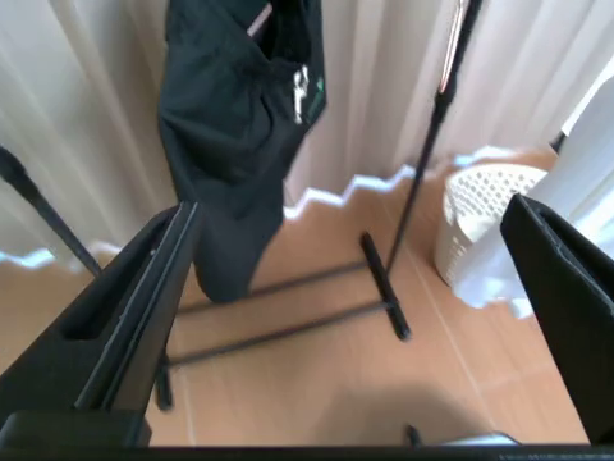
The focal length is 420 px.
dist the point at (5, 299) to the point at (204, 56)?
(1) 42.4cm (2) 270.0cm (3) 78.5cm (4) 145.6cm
(4)
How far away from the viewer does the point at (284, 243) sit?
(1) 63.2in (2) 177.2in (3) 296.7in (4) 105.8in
(1)
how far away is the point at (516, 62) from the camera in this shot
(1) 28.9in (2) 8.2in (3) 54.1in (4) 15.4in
(3)
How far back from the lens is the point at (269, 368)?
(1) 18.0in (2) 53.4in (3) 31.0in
(2)
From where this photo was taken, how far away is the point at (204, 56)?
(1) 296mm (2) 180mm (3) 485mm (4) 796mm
(3)
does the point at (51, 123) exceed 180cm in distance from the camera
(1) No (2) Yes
(1)
